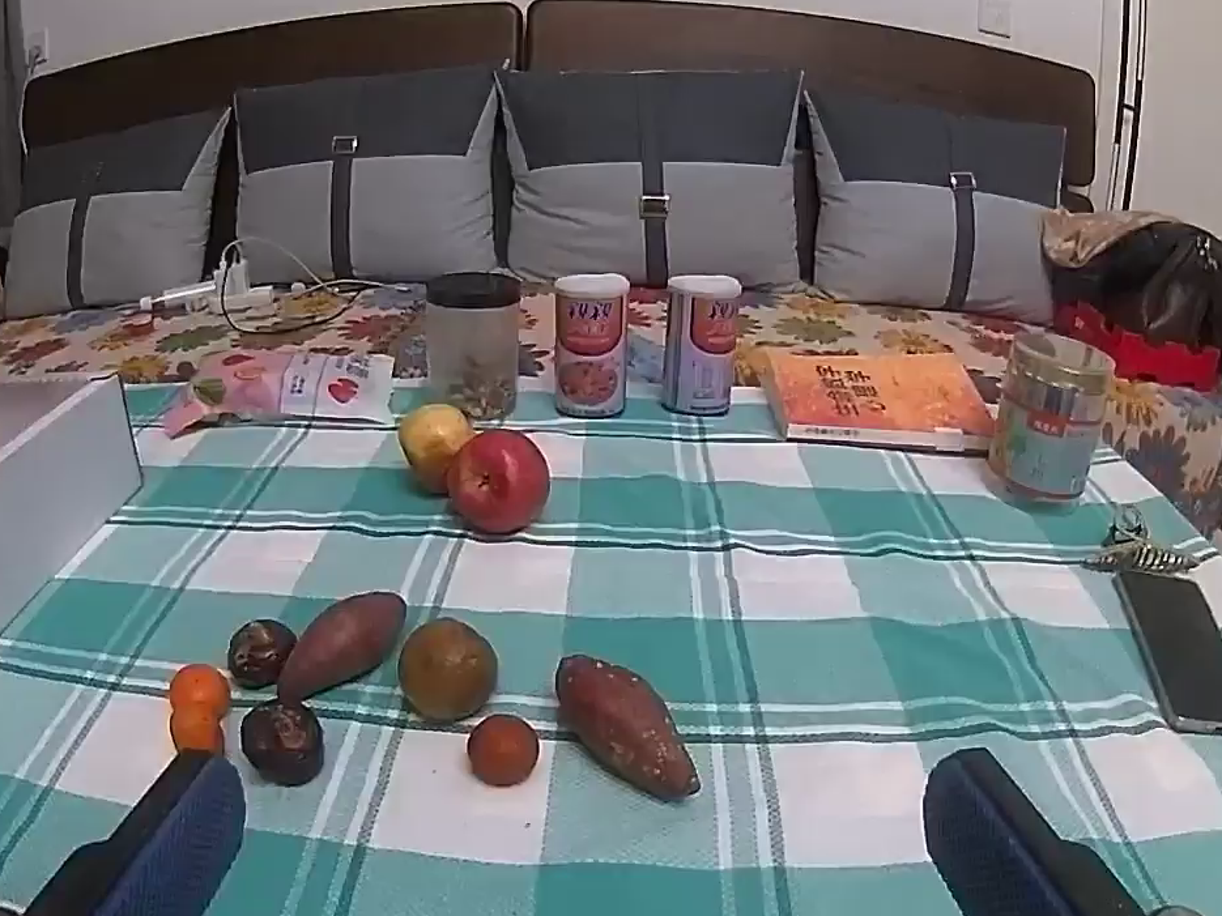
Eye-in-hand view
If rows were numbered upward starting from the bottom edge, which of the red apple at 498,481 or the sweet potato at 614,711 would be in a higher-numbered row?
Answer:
The red apple
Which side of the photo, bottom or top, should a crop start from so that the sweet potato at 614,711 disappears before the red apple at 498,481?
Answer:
Bottom
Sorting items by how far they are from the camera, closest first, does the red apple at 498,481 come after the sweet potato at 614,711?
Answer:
Yes
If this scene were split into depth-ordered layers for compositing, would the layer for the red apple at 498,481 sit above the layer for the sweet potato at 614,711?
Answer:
No
